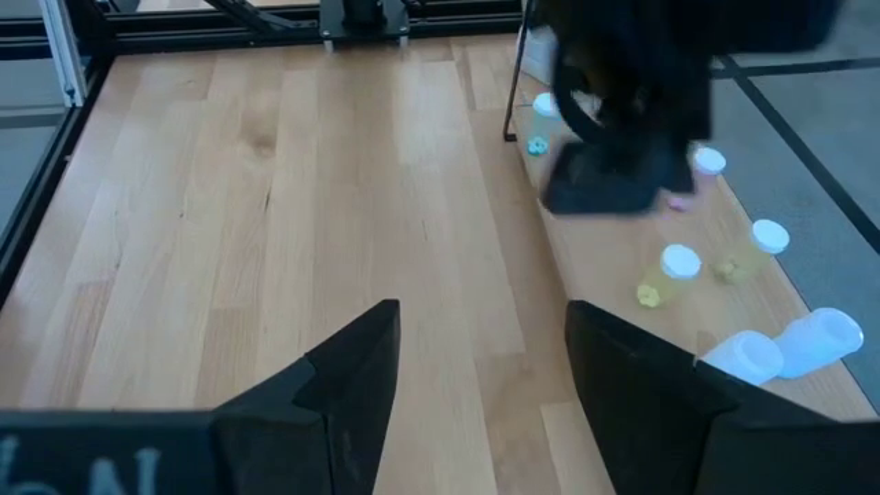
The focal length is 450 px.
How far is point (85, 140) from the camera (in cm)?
53.1
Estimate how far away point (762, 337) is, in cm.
29.1
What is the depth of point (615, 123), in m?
0.203
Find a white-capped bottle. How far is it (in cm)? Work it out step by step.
Pixel: (820, 337)
Endpoints: (805, 316), (826, 365)
Size in the image = √((826 - 805)² + (365 - 316)²) = 53 px
True size ≈ 3.4 cm
Distance = focal length · true size / size in the image = 450 · 3.4 / 53 = 28.9 cm
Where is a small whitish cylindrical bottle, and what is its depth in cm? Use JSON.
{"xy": [674, 272], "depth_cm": 32.2}
